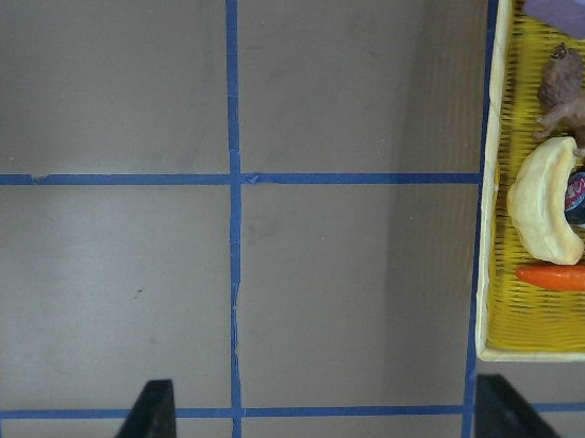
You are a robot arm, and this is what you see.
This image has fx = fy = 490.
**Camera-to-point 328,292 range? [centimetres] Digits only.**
48.1

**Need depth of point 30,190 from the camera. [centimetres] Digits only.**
45.4

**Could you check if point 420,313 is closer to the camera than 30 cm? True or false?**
False.

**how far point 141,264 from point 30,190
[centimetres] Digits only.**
12.3

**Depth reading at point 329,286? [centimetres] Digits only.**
48.0

